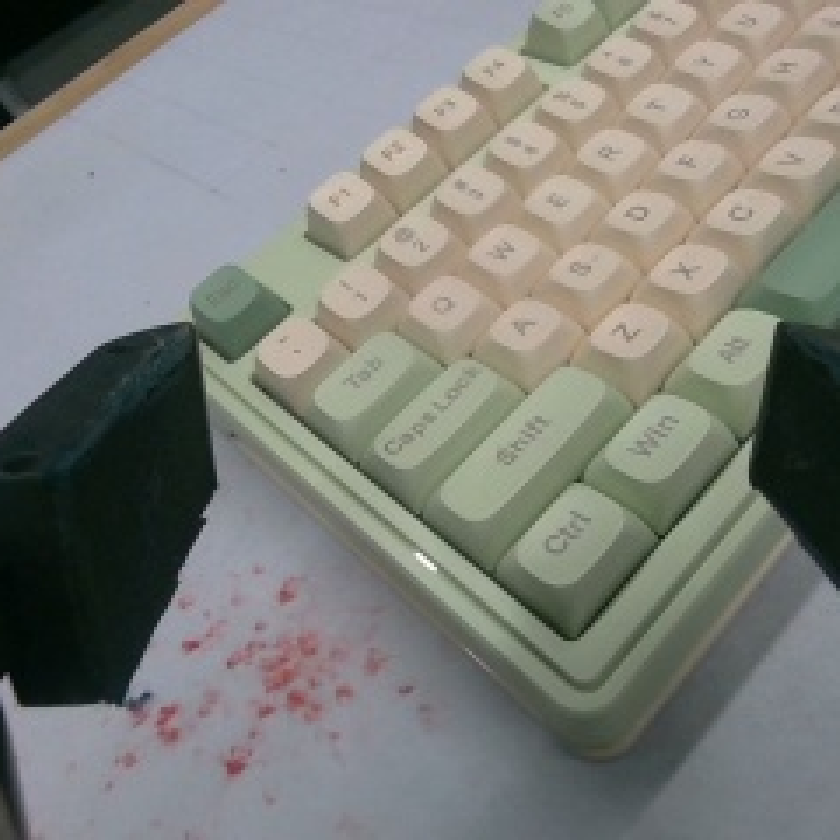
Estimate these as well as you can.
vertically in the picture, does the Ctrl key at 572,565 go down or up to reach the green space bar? Up.
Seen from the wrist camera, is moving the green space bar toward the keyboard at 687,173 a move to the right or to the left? Left.
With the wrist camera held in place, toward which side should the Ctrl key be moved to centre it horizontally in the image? Left.
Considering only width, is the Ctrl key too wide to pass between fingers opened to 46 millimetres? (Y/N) N.
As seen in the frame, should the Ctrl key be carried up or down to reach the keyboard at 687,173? Up.
